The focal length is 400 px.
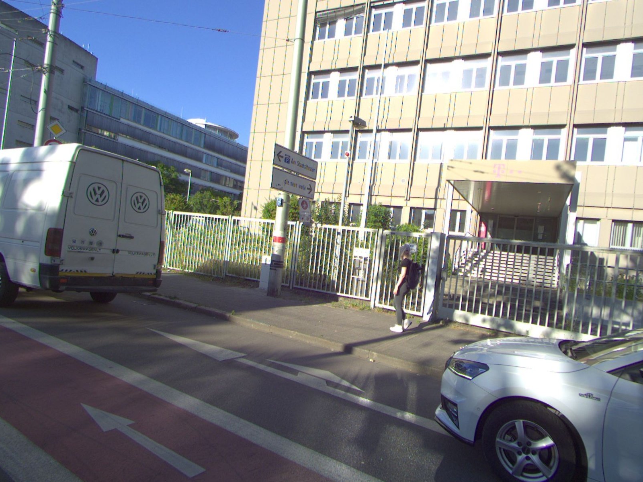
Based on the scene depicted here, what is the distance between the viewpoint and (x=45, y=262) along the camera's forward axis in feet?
19.0

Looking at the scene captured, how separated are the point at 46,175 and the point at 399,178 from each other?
78.4 feet

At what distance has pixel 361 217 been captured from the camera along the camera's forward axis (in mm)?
25253

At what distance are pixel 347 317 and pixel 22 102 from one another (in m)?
62.2

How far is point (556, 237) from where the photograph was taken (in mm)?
22838

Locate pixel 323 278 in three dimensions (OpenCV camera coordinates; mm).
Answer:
(63, 1020, 11032)

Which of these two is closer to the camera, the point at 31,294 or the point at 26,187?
the point at 26,187

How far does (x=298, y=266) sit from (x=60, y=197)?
6.58 m

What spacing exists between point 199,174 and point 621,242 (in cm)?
7252

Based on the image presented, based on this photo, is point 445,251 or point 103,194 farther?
point 445,251

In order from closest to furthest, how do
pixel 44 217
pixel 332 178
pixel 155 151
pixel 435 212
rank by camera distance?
pixel 44 217
pixel 435 212
pixel 332 178
pixel 155 151

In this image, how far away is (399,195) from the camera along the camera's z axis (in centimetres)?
2756

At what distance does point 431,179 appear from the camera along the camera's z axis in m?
26.7

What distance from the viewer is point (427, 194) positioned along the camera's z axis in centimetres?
2662

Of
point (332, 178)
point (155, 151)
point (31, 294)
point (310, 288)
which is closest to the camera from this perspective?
point (31, 294)

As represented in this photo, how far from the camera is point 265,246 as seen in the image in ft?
47.8

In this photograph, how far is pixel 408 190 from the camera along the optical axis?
89.6ft

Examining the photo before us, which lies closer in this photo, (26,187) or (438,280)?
(26,187)

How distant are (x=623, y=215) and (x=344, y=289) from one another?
62.8 ft

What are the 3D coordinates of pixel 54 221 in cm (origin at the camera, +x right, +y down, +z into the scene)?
(-378, -25, 584)

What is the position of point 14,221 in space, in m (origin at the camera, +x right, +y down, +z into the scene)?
(-4.71, -0.29, 6.37)

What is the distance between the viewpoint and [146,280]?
6.86 metres

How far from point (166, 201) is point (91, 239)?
1469mm
